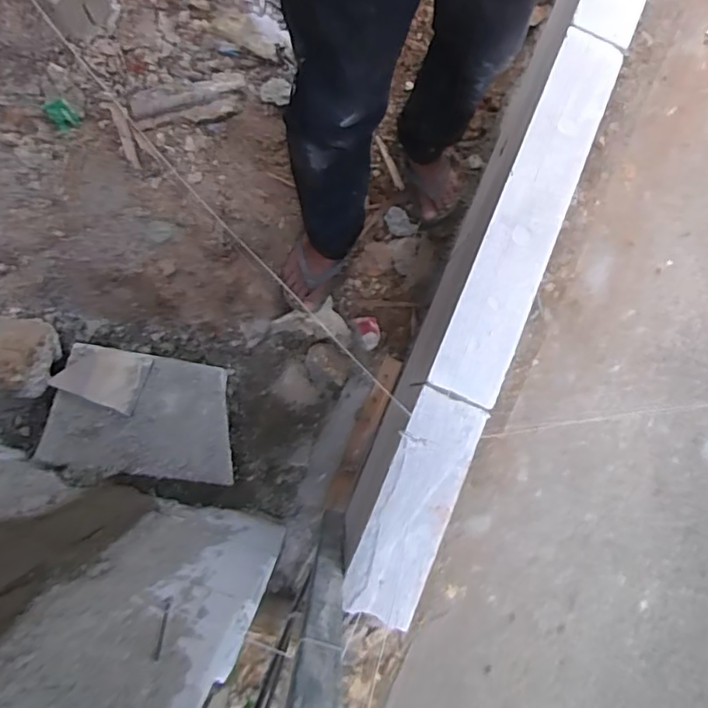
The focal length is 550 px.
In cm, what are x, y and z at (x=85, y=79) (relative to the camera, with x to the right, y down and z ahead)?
(-44.5, -45.9, 91.7)

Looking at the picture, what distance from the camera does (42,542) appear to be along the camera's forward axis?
0.647 metres

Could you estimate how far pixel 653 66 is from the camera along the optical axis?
1.893 m

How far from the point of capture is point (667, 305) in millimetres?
1956

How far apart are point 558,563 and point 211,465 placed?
1.385 m

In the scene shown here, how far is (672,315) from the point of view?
1.959 m

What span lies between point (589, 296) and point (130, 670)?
1849 millimetres

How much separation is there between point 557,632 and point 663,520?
1.744 feet

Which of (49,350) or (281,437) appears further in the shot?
(281,437)

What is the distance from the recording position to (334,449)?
3.670 feet

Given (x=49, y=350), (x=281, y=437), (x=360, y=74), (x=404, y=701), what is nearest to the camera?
(x=360, y=74)

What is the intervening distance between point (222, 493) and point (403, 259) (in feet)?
1.900

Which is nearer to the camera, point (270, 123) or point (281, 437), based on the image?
point (270, 123)

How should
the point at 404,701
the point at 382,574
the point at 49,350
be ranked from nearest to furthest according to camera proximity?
1. the point at 382,574
2. the point at 49,350
3. the point at 404,701

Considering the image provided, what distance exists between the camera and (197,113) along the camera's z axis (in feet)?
3.085

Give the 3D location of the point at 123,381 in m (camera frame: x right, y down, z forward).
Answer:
(-0.379, 0.042, 0.962)

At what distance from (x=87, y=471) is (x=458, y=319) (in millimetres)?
627

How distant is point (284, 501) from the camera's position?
3.665 feet

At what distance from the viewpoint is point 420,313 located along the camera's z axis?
1.129 metres

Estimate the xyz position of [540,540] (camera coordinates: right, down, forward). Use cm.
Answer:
(63.7, 62.7, 186.4)

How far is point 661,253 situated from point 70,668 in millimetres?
2108

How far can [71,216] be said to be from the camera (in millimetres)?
942

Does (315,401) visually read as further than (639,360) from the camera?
No
